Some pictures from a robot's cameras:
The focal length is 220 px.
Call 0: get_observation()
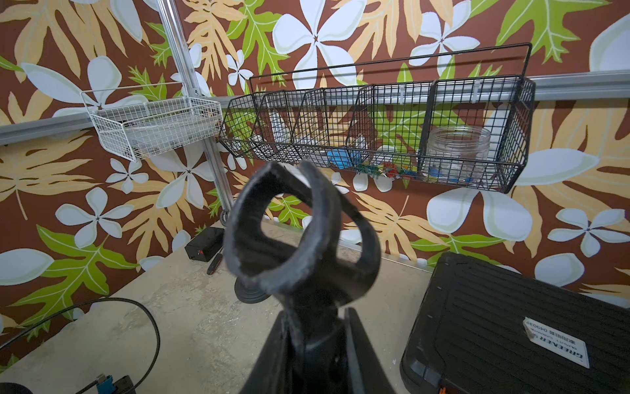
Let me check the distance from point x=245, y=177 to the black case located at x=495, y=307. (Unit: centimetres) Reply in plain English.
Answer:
From point x=245, y=177 to the black case located at x=495, y=307 it is 76.1cm.
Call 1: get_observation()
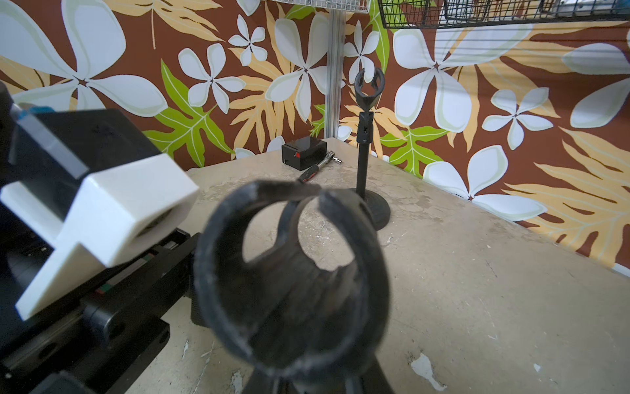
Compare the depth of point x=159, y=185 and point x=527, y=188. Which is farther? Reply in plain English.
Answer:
Looking at point x=159, y=185 and point x=527, y=188, the one further back is point x=527, y=188.
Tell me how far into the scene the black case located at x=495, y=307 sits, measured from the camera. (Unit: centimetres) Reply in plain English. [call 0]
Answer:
The camera sees the black case located at x=495, y=307 at a depth of 37.2cm.
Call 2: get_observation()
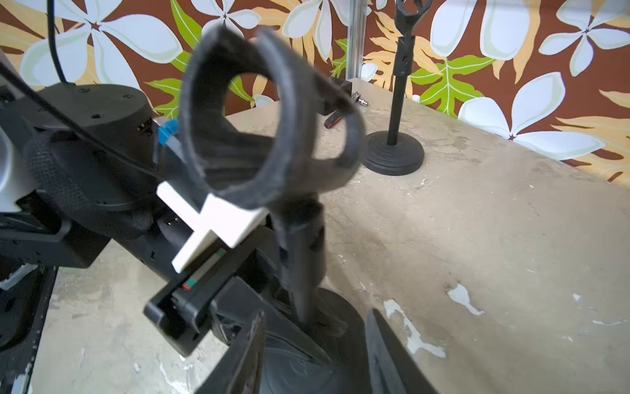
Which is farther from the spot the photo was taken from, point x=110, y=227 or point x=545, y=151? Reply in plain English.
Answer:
Of point x=110, y=227 and point x=545, y=151, the more distant from the viewpoint is point x=545, y=151.
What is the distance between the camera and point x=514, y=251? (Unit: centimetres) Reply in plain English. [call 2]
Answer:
Seen from the camera, point x=514, y=251 lies at a depth of 25.8cm.
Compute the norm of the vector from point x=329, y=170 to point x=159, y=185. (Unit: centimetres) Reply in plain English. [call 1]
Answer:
The vector from point x=329, y=170 to point x=159, y=185 has a length of 48.7cm.
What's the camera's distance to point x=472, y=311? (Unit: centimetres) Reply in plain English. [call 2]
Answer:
From where the picture was taken, point x=472, y=311 is about 21.7cm away.
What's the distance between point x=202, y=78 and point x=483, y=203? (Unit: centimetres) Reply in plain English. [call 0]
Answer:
A straight line from point x=202, y=78 to point x=483, y=203 would be 83.8cm long.
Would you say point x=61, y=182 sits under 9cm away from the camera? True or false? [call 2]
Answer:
false
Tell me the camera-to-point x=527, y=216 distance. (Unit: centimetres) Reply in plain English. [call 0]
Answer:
In camera coordinates, point x=527, y=216 has a depth of 43.1cm.
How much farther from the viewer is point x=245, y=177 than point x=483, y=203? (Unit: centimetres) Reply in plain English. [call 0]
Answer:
Behind point x=483, y=203, at a greater camera distance, sits point x=245, y=177, by 36.7cm.
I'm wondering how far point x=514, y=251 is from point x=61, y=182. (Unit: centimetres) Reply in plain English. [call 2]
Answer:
The vector from point x=61, y=182 to point x=514, y=251 has a length of 41.0cm.
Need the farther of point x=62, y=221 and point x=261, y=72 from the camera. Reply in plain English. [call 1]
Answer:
Of the two, point x=62, y=221 and point x=261, y=72, the farther is point x=261, y=72.
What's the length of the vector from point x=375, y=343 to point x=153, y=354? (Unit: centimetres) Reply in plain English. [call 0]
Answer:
distance from point x=375, y=343 to point x=153, y=354 is roughly 44.9cm
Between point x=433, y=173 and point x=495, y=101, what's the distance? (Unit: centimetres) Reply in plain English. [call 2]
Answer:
A string stretched from point x=433, y=173 to point x=495, y=101 would measure 24.3cm.
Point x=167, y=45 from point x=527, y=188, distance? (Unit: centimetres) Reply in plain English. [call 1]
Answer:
Measured in 3D, the distance from point x=167, y=45 to point x=527, y=188 is 75.3cm.
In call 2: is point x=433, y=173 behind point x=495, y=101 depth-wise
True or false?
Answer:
false
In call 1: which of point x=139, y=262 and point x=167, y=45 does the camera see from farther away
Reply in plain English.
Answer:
Of point x=139, y=262 and point x=167, y=45, the more distant from the viewpoint is point x=167, y=45.
